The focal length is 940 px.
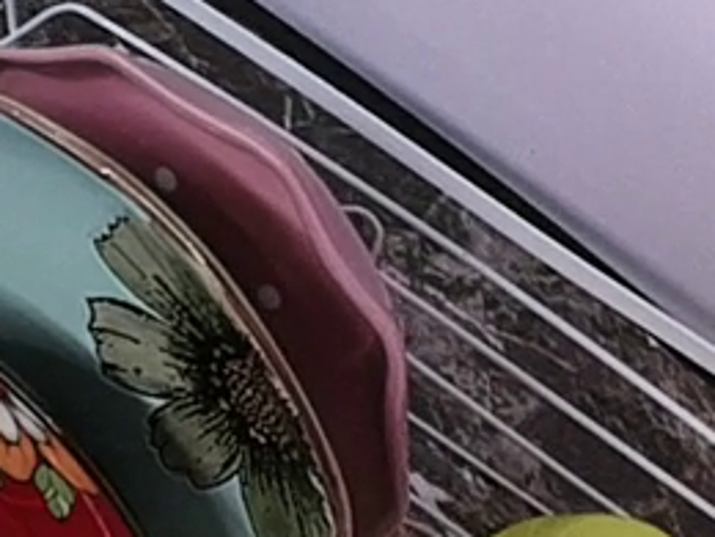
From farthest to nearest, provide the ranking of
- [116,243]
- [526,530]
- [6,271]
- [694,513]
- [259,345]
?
[694,513] → [526,530] → [6,271] → [116,243] → [259,345]

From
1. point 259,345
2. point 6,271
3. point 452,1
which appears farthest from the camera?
point 452,1

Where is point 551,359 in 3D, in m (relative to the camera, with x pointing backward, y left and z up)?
(-0.440, -0.092, -0.043)

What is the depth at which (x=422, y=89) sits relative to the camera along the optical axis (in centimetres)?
50.6

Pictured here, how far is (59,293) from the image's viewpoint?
228mm

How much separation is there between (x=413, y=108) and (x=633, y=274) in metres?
0.151

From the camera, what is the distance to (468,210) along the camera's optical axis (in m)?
0.473

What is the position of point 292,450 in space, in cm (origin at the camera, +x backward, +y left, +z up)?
(-20.8, 1.4, -4.0)

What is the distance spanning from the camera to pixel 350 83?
1.684 ft

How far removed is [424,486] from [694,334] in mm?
192

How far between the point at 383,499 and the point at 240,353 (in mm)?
57

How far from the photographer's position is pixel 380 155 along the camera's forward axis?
478mm

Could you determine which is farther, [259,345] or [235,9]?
[235,9]

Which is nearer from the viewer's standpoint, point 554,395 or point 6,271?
point 6,271

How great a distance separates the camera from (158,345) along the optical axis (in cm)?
22.2

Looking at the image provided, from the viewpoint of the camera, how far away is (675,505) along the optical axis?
1.369 ft

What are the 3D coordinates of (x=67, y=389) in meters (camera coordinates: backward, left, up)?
(-0.248, 0.078, -0.034)

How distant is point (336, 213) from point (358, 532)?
75mm

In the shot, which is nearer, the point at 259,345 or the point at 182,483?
the point at 259,345

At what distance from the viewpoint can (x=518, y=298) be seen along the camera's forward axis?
453mm

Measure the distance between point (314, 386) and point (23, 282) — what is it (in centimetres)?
8.2

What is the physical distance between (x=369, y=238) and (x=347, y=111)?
0.064 metres

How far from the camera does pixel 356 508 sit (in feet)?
0.701
